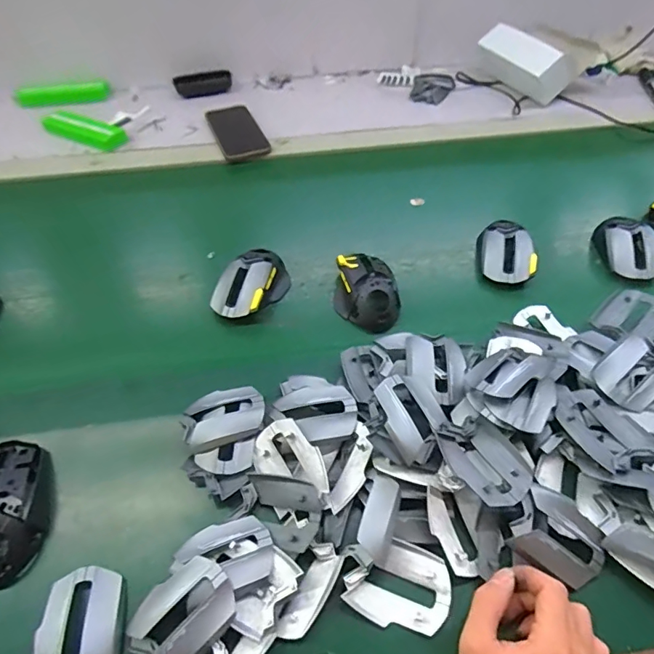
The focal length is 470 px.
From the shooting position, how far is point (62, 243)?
0.837 m

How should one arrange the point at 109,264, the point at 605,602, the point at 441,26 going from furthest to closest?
the point at 441,26 > the point at 109,264 > the point at 605,602

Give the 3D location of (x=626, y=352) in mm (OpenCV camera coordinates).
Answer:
(286, 25, 449)

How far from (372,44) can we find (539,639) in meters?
1.138

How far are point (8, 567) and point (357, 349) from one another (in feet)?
1.156

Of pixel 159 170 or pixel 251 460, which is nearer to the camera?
pixel 251 460

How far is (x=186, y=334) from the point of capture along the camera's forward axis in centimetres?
56.1

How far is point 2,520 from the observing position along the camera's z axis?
14.85 inches

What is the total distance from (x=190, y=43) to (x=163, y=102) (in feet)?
0.491

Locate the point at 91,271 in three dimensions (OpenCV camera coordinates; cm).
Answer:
(-43.1, -10.2, 86.2)

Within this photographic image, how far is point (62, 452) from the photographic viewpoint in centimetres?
43.5

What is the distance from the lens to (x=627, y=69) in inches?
35.49

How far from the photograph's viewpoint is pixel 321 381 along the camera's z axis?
0.468m

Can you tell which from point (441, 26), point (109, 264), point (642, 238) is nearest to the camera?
point (642, 238)

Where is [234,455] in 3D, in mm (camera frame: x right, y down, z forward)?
(-84, 116, 426)

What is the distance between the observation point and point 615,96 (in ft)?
2.770

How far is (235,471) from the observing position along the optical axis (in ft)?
1.384

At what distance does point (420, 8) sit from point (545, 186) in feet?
1.878

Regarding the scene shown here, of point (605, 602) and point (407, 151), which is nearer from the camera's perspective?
point (605, 602)

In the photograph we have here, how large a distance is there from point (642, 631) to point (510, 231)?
0.422 metres

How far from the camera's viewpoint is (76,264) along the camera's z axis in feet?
2.811

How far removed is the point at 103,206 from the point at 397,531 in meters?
0.688

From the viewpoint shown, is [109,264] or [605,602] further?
[109,264]
